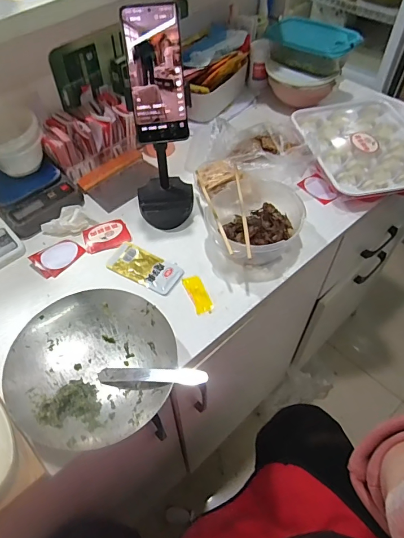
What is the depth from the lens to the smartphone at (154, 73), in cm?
51.1
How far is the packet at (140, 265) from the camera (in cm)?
64.4
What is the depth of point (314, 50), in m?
0.789
